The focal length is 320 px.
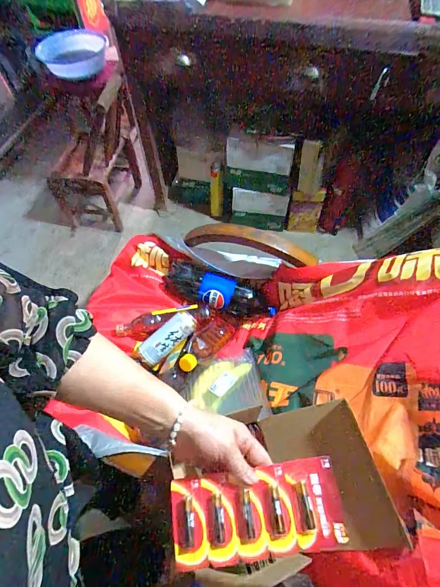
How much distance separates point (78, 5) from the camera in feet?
3.873

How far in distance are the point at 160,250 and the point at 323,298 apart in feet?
1.615

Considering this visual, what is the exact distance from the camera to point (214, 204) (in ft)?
5.323

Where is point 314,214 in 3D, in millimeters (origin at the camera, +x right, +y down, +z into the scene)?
(426, -357, 1424)

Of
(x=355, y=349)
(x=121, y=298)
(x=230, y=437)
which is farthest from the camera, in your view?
(x=121, y=298)

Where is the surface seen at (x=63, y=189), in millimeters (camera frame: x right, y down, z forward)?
(-706, -469, 1425)

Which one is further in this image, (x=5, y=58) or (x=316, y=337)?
(x=5, y=58)

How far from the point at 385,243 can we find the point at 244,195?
2.163 feet

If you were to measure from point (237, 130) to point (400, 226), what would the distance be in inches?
28.77

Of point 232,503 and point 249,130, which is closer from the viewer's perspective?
point 232,503

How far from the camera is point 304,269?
0.802 meters

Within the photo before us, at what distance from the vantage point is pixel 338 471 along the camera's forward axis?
42.5 centimetres

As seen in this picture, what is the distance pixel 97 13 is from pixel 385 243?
1.380 metres

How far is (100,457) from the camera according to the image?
0.538m

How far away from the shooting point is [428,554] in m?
0.361

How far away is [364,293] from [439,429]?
0.286m

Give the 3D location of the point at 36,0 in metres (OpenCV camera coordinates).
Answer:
(-0.674, -1.075, 1.161)

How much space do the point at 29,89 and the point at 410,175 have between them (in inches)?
61.99

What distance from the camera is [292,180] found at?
4.161 feet

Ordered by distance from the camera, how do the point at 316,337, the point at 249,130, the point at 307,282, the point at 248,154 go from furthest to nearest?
the point at 248,154
the point at 249,130
the point at 307,282
the point at 316,337

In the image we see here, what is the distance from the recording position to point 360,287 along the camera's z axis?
2.182ft

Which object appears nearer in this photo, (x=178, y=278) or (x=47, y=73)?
(x=178, y=278)

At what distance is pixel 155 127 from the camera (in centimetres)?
123.8
